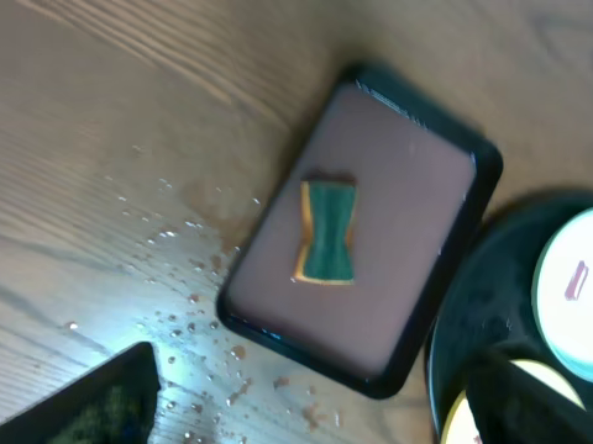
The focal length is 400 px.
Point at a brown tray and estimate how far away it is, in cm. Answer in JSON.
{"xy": [409, 185], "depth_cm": 41.1}
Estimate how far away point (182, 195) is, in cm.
36.8
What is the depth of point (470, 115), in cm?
43.3
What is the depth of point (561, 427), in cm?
6.0
